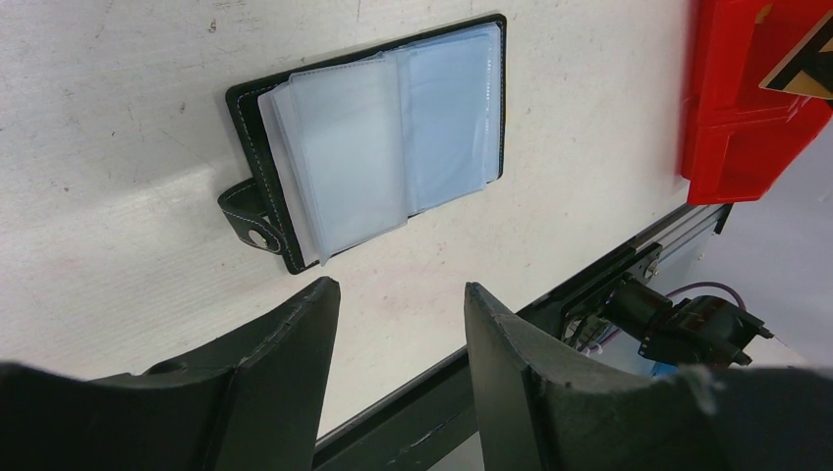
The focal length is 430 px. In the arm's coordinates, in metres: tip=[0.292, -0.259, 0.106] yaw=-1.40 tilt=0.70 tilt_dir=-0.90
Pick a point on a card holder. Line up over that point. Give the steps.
Card holder: at (313, 205)
Where the gripper would land: (302, 200)
Error right in the image ≈ 0.005 m
Error up in the image ≈ -0.004 m
Image right, in the arm's axes = (cos(yaw), sin(yaw)) = (cos(-1.40), sin(-1.40)) = (0.170, -0.985)
Image up, in the arm's axes = (-sin(yaw), cos(yaw)) = (0.985, 0.170)
Move = error right × image right + error up × image up = 0.005 × (0.170, -0.985) + (-0.004) × (0.985, 0.170) = (-0.003, -0.006) m
Target = tip + move = (0.292, -0.259) + (-0.003, -0.006) = (0.289, -0.265) m
Length of the move = √((-0.003)² + (-0.006)²) = 0.007 m
Already lined up (within 0.02 m)? 0.007 < 0.02, so yes
